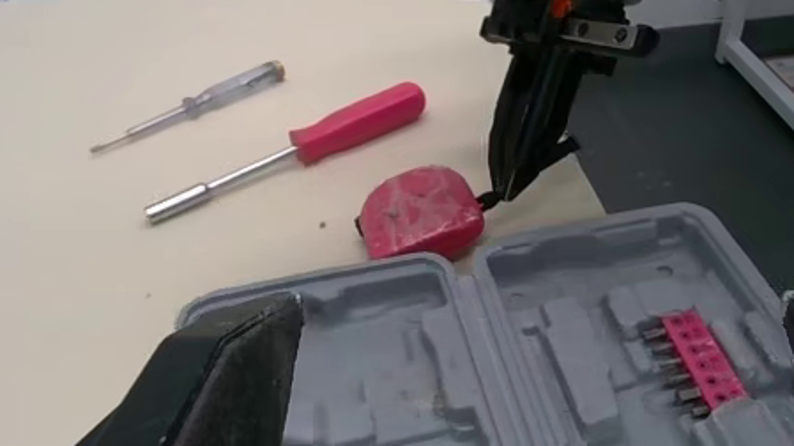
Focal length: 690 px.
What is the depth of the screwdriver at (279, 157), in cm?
38.2
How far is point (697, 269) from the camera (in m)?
0.316
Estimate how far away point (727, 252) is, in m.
0.309
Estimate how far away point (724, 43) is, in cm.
149.1
